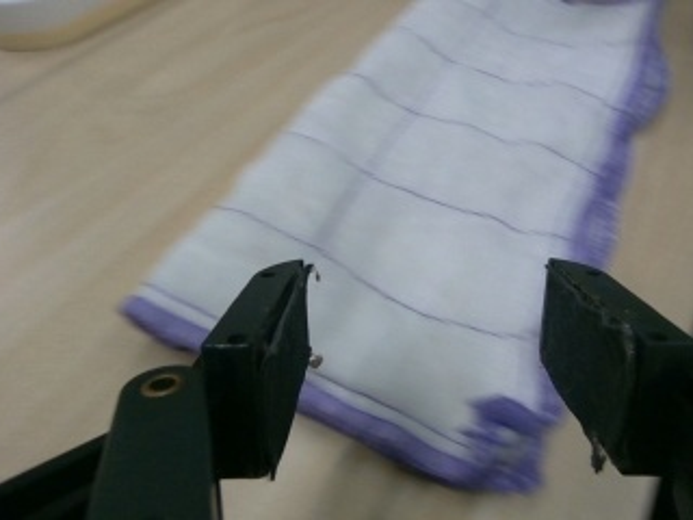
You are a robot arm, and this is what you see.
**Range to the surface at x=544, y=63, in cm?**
23.8

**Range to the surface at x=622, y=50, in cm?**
23.5

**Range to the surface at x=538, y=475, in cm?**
12.8

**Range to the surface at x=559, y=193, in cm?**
19.0

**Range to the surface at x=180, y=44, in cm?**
26.5

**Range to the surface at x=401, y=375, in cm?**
14.7

